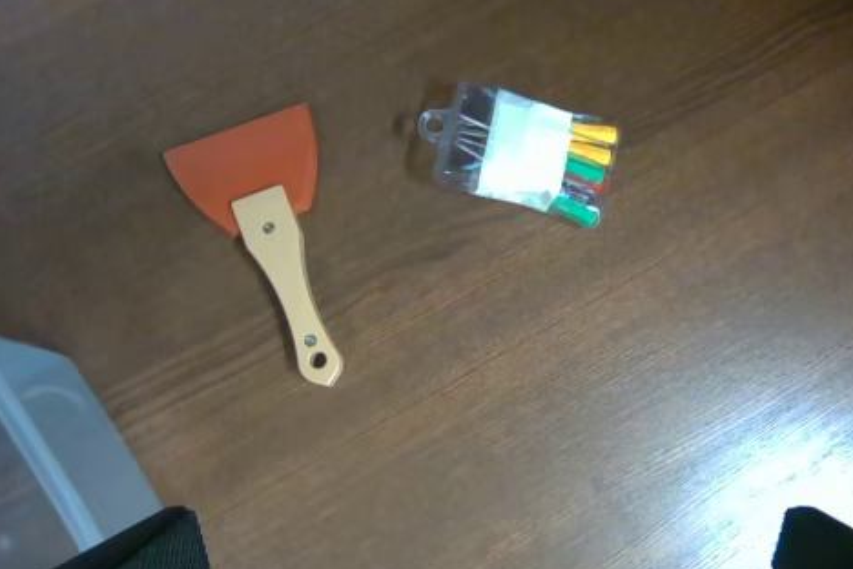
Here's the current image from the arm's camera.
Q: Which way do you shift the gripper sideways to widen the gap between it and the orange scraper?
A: Right.
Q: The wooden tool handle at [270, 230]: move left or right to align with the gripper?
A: Right.
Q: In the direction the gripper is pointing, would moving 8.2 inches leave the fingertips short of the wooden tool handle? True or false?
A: True.
